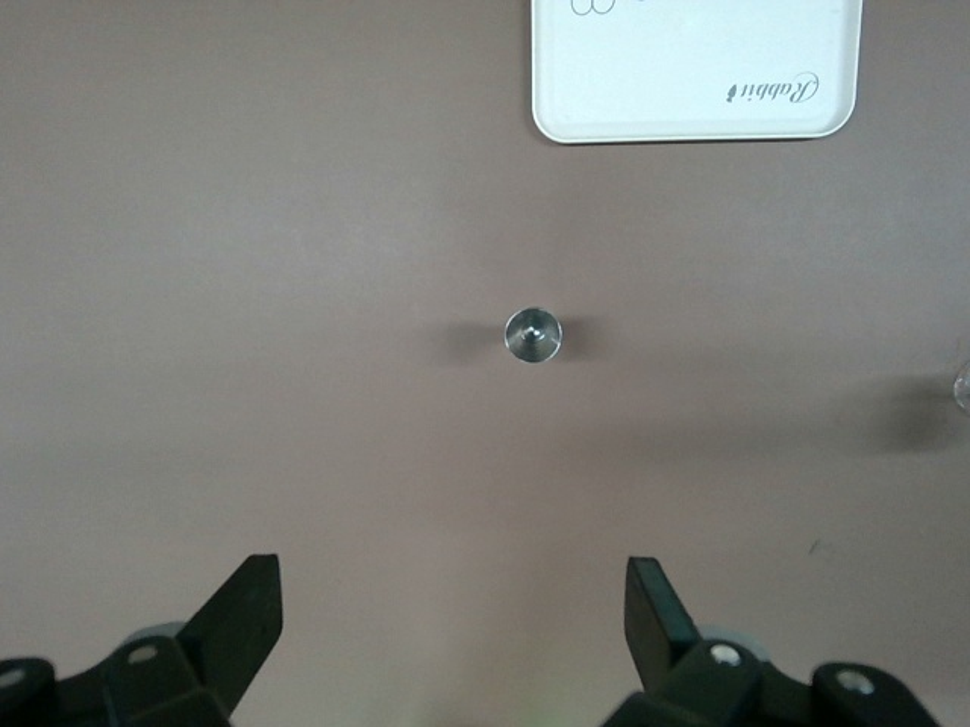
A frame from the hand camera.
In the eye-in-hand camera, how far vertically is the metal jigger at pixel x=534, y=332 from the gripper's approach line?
Up by 62 millimeters.
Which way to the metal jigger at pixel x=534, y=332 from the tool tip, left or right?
Right.
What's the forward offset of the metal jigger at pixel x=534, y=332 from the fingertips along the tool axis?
About 439 millimeters.
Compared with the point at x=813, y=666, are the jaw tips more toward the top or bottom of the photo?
Top.
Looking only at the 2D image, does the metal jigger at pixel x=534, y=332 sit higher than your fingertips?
Yes.
